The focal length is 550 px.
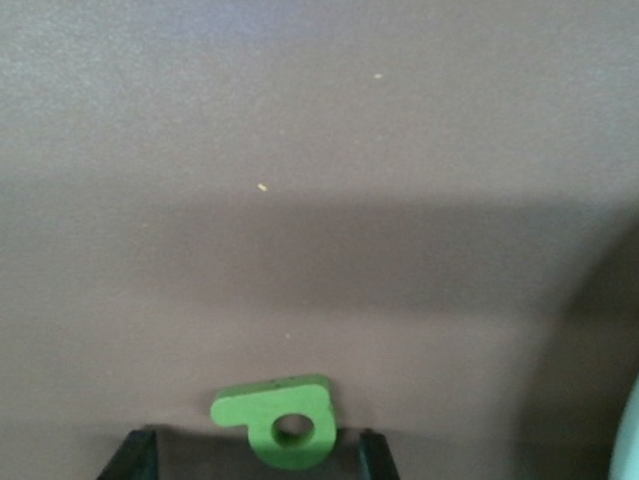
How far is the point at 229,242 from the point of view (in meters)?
0.144

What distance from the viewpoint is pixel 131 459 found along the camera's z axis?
0.440 feet

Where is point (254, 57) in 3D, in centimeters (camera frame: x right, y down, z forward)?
(-1.6, -4.5, 13.7)

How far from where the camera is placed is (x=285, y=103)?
0.455 feet

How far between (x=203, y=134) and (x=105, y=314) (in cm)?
5.6

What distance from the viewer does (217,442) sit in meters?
0.152

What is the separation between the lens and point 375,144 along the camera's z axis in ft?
0.462

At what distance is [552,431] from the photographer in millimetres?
153

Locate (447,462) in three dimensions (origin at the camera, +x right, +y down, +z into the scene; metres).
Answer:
(0.037, 0.064, 0.155)

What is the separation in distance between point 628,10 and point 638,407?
9.6 centimetres

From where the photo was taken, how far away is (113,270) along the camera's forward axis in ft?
0.472

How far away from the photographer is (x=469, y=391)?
0.497ft

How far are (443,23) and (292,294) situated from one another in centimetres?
7.8

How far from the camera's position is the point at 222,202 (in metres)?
0.142

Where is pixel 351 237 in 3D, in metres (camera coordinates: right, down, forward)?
(0.008, 0.000, 0.144)

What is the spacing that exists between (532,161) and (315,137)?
0.056 m

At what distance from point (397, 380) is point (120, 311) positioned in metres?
0.078

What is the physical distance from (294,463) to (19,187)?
0.104 metres
